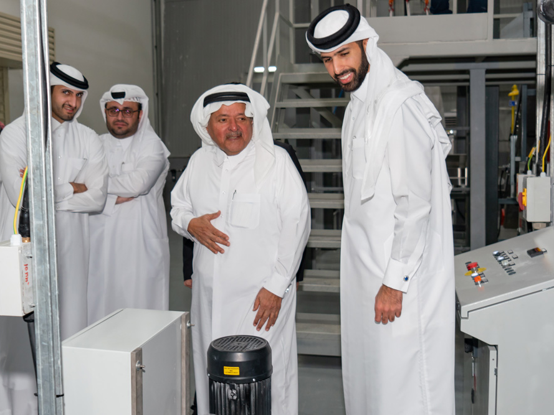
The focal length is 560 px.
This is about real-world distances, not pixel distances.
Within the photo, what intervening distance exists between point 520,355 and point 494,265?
0.54 meters

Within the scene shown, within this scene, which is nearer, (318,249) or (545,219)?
(545,219)

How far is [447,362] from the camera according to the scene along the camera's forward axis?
207cm

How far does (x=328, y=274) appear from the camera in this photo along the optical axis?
437 cm

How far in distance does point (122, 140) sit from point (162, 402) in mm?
2409

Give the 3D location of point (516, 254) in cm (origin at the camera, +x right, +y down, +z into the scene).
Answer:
(111, 22, 260)

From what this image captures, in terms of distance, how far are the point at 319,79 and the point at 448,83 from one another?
1.67 m

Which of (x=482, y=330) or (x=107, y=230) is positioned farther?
(x=107, y=230)

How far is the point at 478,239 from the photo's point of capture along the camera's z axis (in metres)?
4.06

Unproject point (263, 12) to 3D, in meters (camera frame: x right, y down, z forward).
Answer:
(-0.12, -1.69, 4.83)

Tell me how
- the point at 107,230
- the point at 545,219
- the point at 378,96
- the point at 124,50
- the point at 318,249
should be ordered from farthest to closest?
1. the point at 124,50
2. the point at 318,249
3. the point at 107,230
4. the point at 545,219
5. the point at 378,96

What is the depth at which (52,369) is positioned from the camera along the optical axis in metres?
1.28

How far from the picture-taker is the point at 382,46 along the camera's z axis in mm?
4247

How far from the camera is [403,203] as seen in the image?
1.98 m

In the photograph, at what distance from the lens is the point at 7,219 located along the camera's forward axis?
109 inches

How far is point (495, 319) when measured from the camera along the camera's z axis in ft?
7.14

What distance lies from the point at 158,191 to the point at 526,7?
3253 millimetres

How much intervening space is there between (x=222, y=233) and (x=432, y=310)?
0.94 metres

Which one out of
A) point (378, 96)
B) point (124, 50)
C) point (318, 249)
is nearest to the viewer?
point (378, 96)

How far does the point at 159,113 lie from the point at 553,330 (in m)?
10.6

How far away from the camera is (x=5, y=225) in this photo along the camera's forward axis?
9.08 feet

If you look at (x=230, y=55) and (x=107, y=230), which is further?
(x=230, y=55)

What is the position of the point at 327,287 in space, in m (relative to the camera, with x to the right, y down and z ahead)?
(0.36, 0.57, 3.99)
